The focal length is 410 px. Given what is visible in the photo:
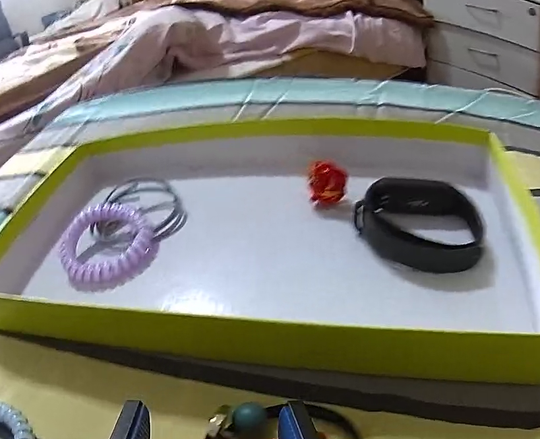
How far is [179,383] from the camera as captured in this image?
0.488ft

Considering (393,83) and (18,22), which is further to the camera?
(18,22)

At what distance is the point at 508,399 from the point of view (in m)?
0.127

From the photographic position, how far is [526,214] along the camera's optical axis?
0.170 meters

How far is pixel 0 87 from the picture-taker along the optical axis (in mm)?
1040

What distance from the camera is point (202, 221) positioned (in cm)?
22.5

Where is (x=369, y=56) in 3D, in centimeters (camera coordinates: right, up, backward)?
(28.1, 45.8, -104.1)

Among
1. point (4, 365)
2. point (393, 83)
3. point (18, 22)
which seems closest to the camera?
point (4, 365)

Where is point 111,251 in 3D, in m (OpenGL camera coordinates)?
(-0.088, -0.016, -0.215)

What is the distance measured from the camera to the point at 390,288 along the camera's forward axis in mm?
173

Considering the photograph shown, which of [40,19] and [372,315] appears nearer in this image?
[372,315]

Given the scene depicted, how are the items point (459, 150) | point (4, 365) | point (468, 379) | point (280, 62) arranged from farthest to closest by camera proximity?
point (280, 62) → point (459, 150) → point (4, 365) → point (468, 379)

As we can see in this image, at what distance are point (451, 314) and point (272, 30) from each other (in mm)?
902

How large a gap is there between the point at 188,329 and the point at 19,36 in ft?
8.955

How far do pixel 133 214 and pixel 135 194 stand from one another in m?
0.047

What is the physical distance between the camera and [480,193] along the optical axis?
0.736ft

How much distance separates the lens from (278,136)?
254 mm

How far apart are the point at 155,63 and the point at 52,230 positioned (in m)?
0.603

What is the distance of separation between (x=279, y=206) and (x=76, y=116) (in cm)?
31.5

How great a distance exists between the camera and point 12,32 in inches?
84.18

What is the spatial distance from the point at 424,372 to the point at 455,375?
0.013 metres

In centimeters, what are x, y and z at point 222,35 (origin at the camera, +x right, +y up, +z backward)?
(-9.3, 43.1, -87.5)
